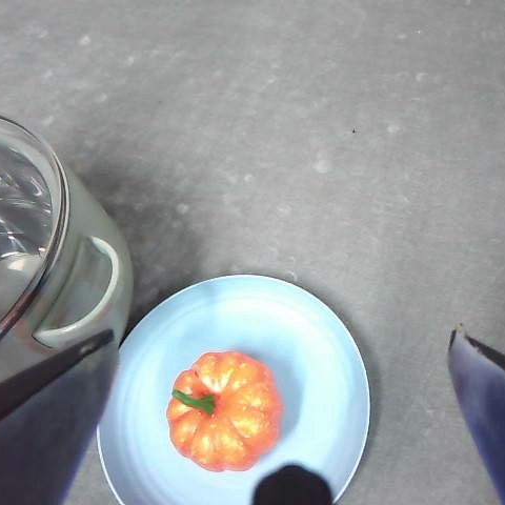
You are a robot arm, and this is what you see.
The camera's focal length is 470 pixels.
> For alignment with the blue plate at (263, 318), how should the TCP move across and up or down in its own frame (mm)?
left 18 and down 124
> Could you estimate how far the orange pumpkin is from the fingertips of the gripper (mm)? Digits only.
199
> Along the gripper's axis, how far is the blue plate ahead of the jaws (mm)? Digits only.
235
